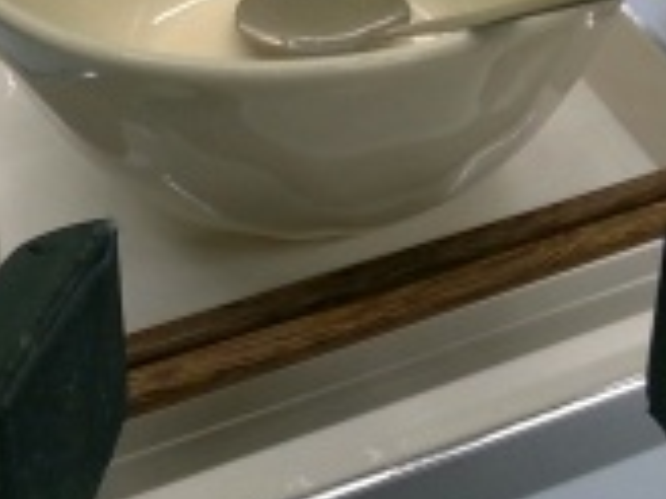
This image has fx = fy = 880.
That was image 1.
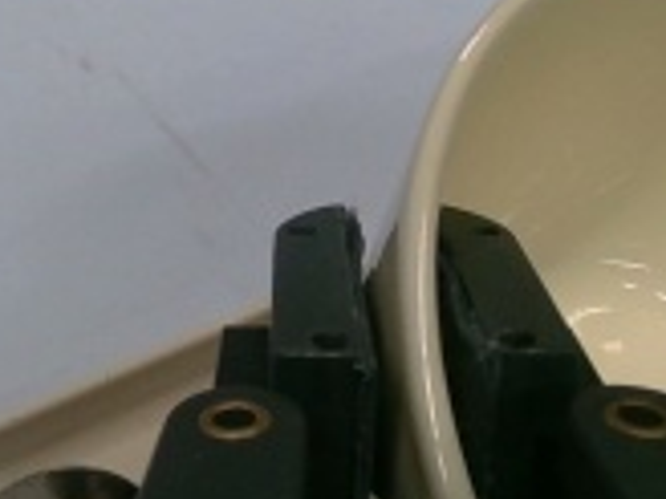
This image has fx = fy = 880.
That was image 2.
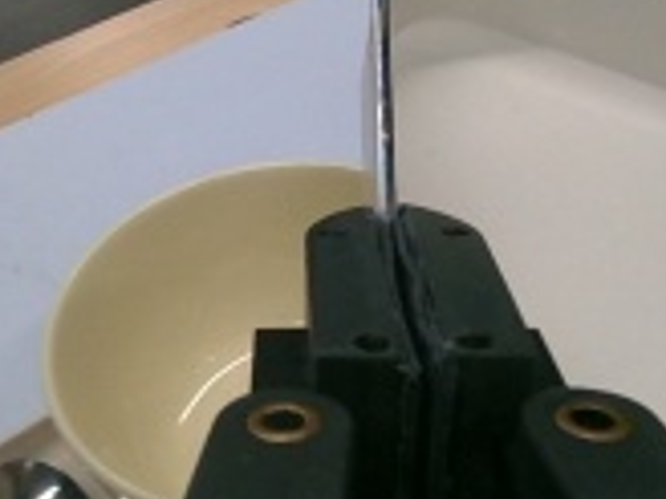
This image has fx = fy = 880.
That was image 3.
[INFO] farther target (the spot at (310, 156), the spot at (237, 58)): spot at (237, 58)
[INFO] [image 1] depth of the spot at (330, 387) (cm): 16
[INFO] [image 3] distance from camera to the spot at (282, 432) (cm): 7
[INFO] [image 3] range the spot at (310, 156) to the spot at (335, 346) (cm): 30
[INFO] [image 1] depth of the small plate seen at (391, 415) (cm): 15
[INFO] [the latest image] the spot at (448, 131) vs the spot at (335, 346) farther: spot at (448, 131)
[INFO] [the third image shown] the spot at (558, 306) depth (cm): 17
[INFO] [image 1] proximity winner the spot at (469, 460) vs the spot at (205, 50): spot at (469, 460)
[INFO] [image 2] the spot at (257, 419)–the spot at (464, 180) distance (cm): 6
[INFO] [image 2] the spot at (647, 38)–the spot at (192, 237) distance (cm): 10
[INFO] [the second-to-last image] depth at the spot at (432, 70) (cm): 21
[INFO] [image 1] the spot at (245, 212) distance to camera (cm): 14
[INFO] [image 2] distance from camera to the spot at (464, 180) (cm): 12
